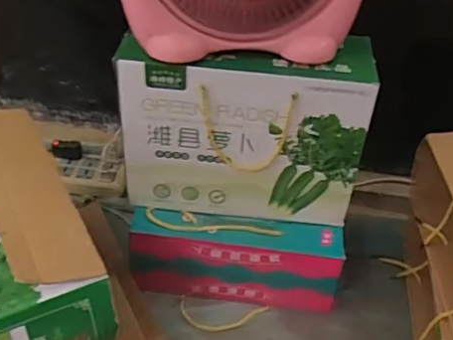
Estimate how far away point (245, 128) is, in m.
0.815
